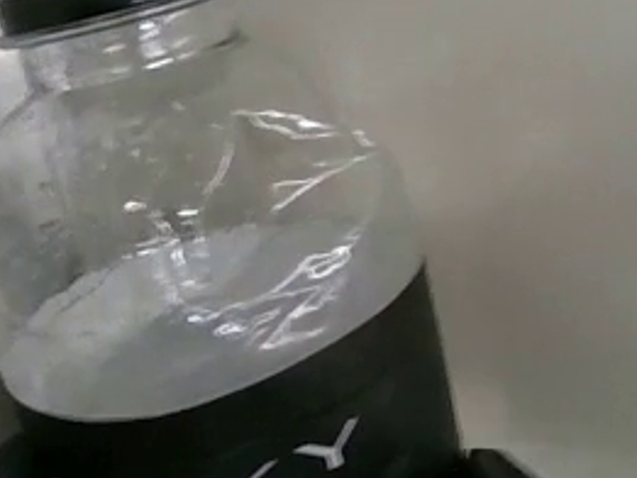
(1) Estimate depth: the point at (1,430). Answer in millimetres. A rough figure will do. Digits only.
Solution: 145
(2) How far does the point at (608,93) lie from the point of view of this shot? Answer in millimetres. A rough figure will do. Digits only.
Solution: 117
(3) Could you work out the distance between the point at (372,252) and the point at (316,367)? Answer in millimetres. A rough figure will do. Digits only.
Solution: 17
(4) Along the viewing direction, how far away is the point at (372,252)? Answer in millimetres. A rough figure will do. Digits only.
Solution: 124
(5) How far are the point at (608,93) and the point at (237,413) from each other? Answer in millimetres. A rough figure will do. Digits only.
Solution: 58
